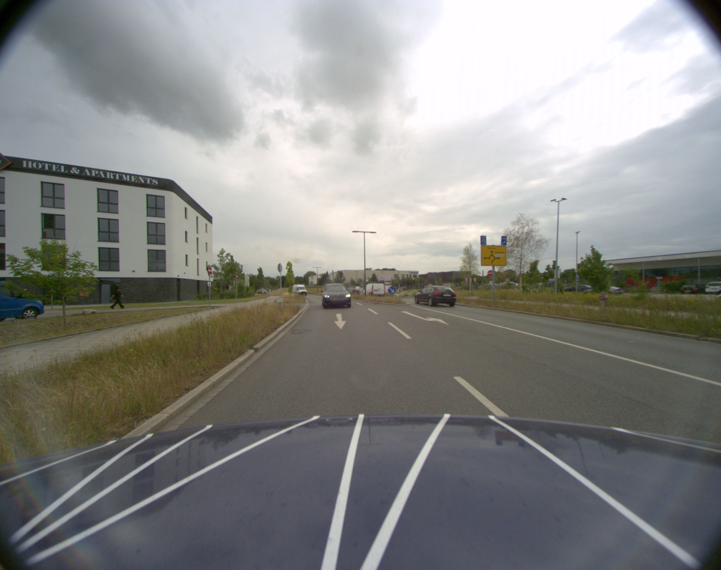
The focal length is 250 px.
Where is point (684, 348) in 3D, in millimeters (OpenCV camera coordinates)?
(8026, 1497, 6299)

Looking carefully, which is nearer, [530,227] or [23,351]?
[23,351]

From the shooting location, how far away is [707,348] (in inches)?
252

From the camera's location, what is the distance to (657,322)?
7.78 m

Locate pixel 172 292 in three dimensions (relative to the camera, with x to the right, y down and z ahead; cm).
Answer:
(-2252, 59, 3007)

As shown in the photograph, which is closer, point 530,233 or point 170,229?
point 530,233

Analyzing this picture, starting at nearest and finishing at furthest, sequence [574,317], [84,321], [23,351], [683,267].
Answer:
[23,351], [574,317], [84,321], [683,267]

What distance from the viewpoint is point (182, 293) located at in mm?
32331

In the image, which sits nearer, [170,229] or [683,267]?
[170,229]

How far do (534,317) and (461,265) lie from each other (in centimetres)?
2285

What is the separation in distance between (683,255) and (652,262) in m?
7.33

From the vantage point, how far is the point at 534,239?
75.3 feet

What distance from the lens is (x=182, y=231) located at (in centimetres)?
3278

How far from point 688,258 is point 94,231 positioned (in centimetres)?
8253

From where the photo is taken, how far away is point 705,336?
697cm

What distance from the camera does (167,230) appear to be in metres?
29.8

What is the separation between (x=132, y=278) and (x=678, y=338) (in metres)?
40.6

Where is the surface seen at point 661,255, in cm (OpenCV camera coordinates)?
(5162, -550, 4369)

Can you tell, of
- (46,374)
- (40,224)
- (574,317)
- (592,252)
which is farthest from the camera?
(40,224)

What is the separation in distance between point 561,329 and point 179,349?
11.3 m

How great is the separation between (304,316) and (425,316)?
20.7 feet

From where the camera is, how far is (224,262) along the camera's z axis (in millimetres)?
32882

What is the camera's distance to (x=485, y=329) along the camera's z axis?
346 inches
